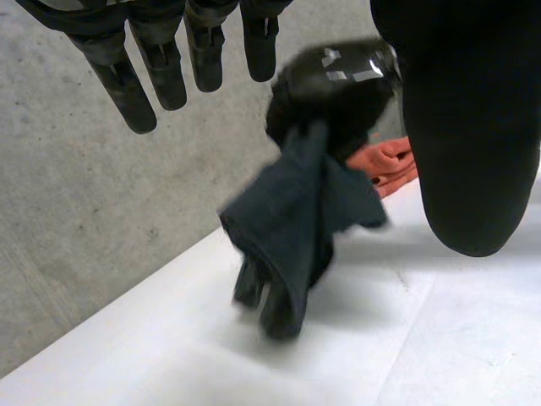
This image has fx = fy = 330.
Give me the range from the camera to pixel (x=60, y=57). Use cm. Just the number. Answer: 59.0
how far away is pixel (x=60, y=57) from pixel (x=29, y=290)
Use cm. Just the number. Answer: 40.9
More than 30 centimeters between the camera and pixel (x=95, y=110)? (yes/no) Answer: Yes.
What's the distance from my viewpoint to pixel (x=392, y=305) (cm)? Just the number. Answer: 33.4
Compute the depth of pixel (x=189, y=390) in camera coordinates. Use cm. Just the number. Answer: 32.8
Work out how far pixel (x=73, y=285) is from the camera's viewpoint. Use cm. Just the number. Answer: 58.9
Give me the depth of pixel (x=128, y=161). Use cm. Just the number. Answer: 67.0
